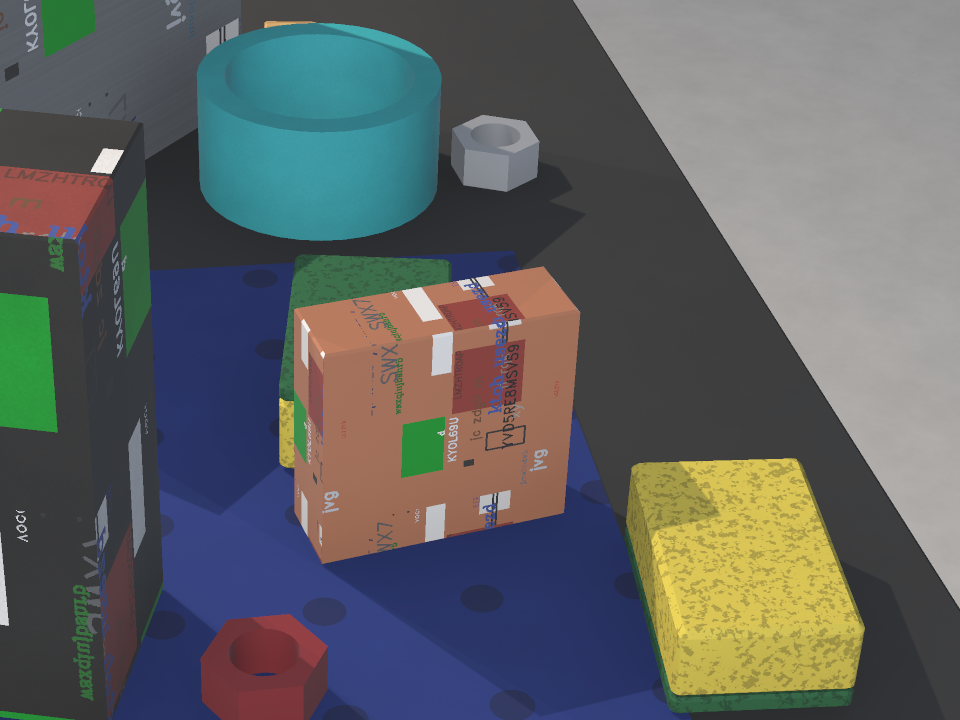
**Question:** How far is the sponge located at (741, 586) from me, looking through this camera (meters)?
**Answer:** Looks like 0.660 m.

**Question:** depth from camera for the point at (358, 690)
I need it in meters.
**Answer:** 0.660 m.

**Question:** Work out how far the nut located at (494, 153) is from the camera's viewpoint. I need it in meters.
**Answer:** I'd say 0.910 m.

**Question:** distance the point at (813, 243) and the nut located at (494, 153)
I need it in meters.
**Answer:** Somewhere around 1.553 m.

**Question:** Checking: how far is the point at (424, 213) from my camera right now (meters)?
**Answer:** Estimated at 0.900 m.

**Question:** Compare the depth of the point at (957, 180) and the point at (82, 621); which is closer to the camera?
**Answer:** The point at (82, 621) is the nearer one.

